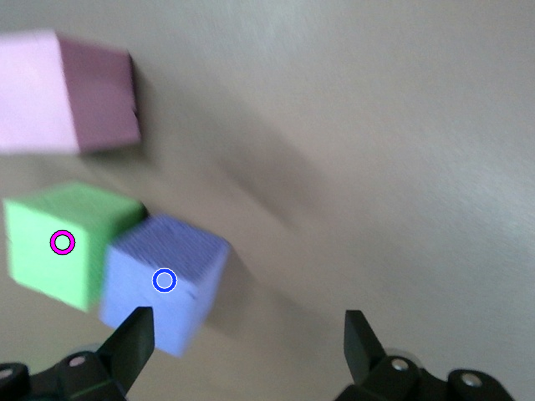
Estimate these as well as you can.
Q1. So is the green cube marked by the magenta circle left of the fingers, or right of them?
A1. Left.

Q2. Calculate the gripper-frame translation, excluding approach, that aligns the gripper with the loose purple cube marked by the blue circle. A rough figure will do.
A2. Left 5 cm and up 1 cm.

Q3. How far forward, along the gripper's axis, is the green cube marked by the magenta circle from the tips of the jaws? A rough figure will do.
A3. 4 cm.

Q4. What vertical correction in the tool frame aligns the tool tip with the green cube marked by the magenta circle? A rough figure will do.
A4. Up 3 cm.

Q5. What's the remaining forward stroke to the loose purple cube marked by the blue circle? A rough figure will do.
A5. 3 cm.

